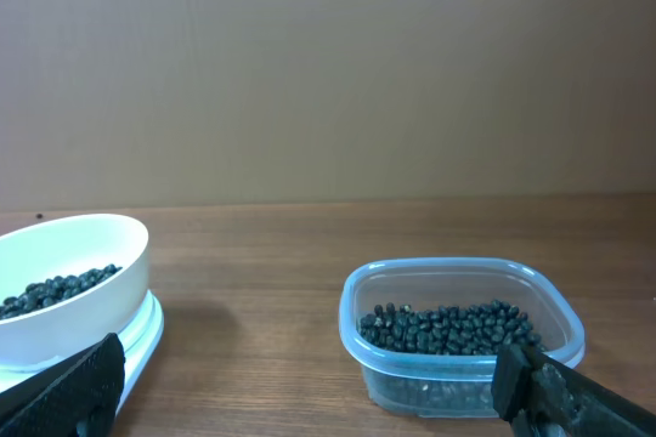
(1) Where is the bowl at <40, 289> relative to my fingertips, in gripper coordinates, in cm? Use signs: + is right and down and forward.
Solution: (-25.9, 14.2, 23.1)
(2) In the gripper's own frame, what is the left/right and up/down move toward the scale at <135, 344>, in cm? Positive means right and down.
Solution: (-15.6, 16.7)
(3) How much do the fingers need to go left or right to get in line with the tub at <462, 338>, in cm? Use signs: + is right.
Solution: 11.7
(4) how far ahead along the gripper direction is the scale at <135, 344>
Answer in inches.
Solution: 7.4
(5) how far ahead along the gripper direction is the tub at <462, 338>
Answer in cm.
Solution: 17.7
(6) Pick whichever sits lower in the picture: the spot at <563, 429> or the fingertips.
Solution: The spot at <563, 429>
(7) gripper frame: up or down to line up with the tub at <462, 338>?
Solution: down
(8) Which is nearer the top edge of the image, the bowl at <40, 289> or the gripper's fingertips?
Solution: The bowl at <40, 289>
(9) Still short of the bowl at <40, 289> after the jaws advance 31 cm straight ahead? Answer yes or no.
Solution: No
